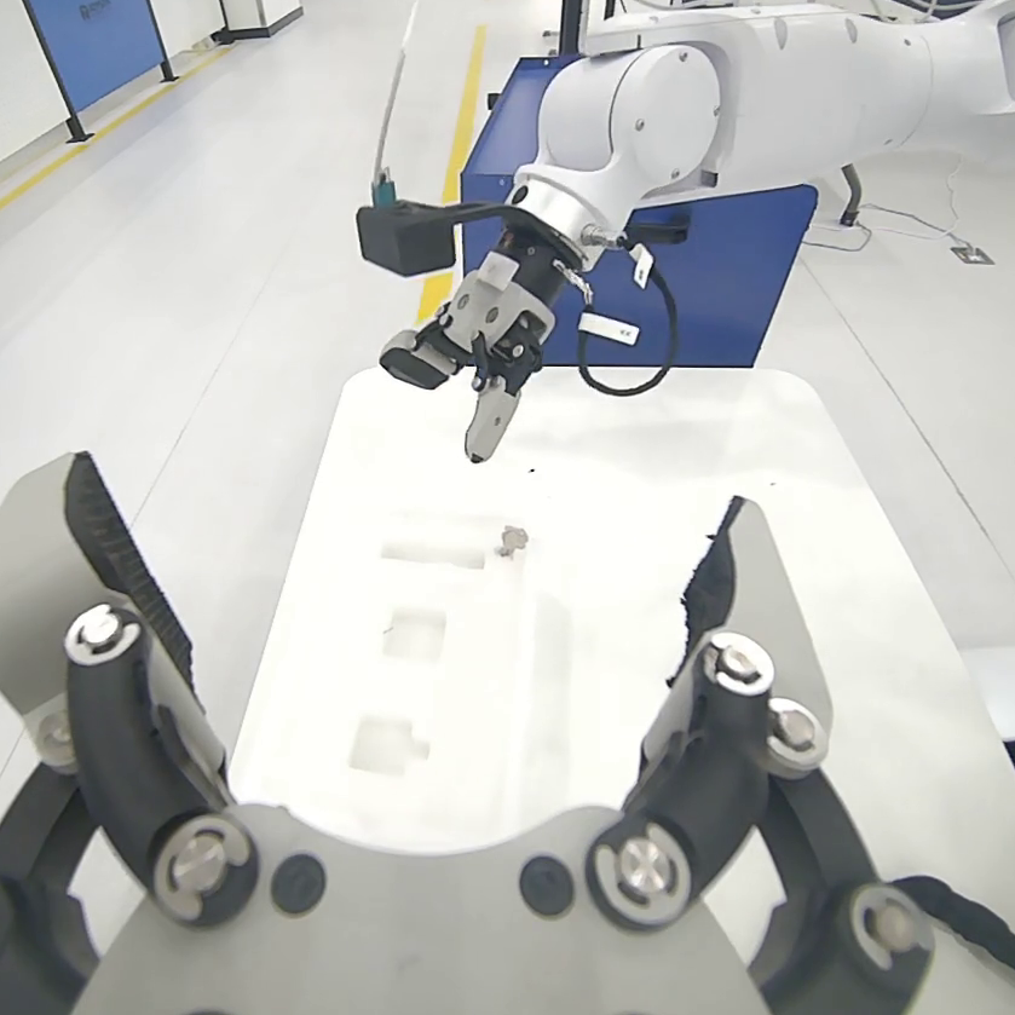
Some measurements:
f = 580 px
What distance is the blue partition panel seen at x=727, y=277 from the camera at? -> ~71.3 cm
